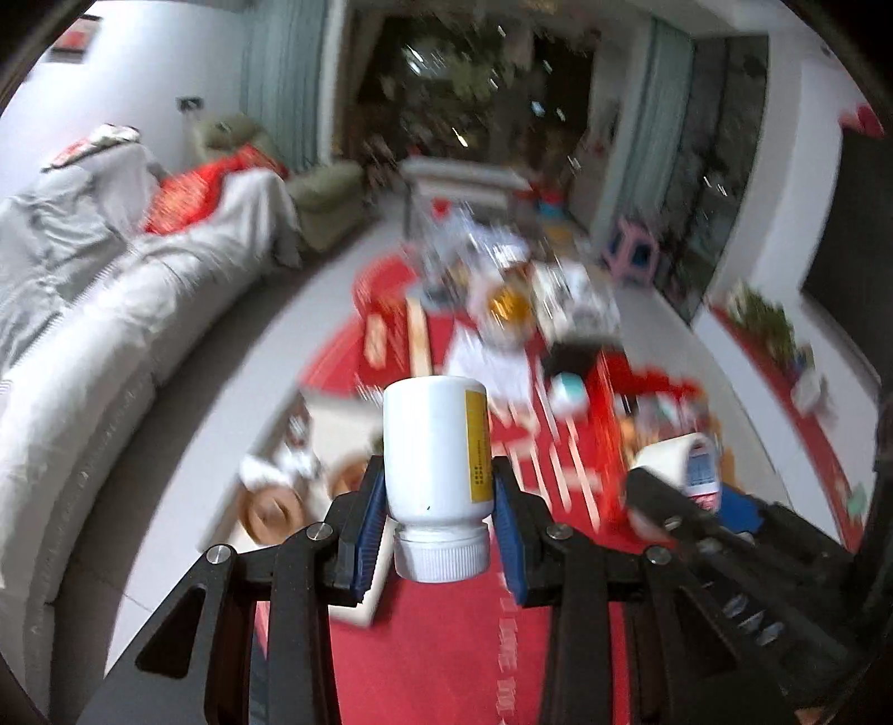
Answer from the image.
| the white bottle width estimate | 3.2 cm |
